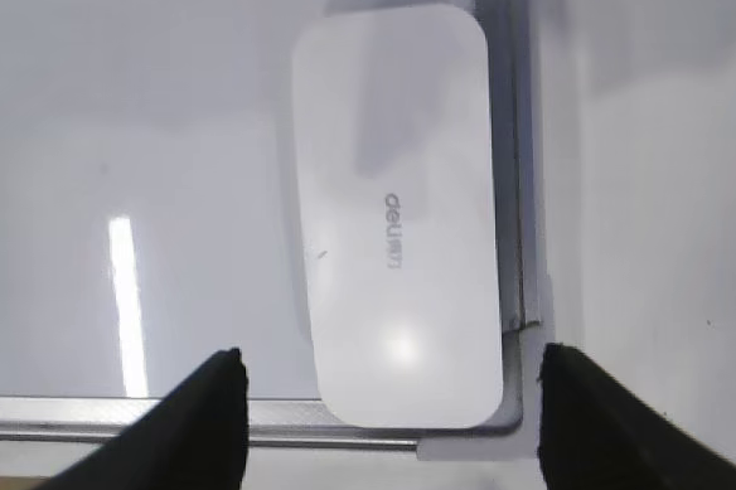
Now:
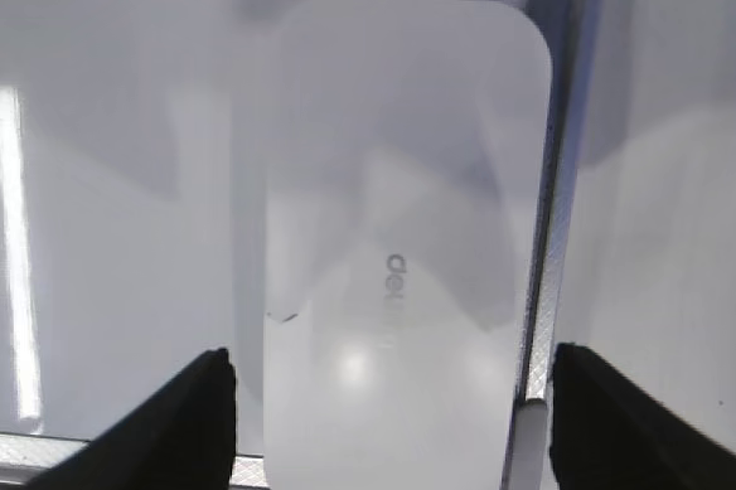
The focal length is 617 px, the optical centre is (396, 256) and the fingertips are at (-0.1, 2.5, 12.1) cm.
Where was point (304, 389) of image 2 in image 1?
[339, 312]
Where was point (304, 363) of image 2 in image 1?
[336, 290]
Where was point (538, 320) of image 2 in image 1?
[524, 253]
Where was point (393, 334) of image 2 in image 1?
[399, 259]
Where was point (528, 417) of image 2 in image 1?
[529, 337]
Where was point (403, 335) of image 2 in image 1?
[407, 260]
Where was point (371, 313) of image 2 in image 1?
[379, 243]
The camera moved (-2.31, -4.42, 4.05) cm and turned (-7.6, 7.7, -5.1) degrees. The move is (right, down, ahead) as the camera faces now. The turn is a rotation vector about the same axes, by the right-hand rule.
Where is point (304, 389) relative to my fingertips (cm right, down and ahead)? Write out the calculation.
Match in image 1: (339, 312)
Lens distortion: small
With the camera's turn undone = (339, 312) rotated by (7.6, -7.7, 5.1) degrees = (253, 221)
Parallax in y = 221 - 389 = -168 px
Pixels from centre = 221 - 256 = -35 px
Depth = (focal length * move down - pixels from centre * move ahead) / parallax = (617 * (-4.42) - (-35) * 4.05) / (-168) = (-2727.14 - (-141.75)) / (-168) = -2585.39 / (-168) = 15.4 cm
Right of the camera = (x - centre x) * depth / focal length = (304 - 396) * 15.4 / 617 = -2.3 cm
Down from the camera = (y - centre y) * depth / focal length = (389 - 256) * 15.4 / 617 = 3.3 cm
Offset = (right, down, depth) - fingertips = (-2.3, 3.3, 15.4) - (-0.1, 2.5, 12.1) = (-2.2, 0.8, 3.3) cm
Would closing now pinch that exact spot? no
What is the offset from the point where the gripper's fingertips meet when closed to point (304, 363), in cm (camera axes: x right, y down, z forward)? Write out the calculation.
Match in image 1: (336, 290)
Lens distortion: small
With the camera's turn undone = (336, 290) rotated by (7.6, -7.7, 5.1) degrees = (251, 198)
Parallax in y = 198 - 363 = -165 px
Pixels from centre = 198 - 256 = -58 px
Depth = (focal length * move down - pixels from centre * move ahead) / parallax = (617 * (-4.42) - (-58) * 4.05) / (-165) = (-2727.14 - (-234.9)) / (-165) = -2492.24 / (-165) = 15.1 cm
Right of the camera = (x - centre x) * depth / focal length = (304 - 396) * 15.1 / 617 = -2.3 cm
Down from the camera = (y - centre y) * depth / focal length = (363 - 256) * 15.1 / 617 = 2.6 cm
Offset = (right, down, depth) - fingertips = (-2.3, 2.6, 15.1) - (-0.1, 2.5, 12.1) = (-2.2, 0.1, 3.0) cm
Would closing now pinch that exact spot? no
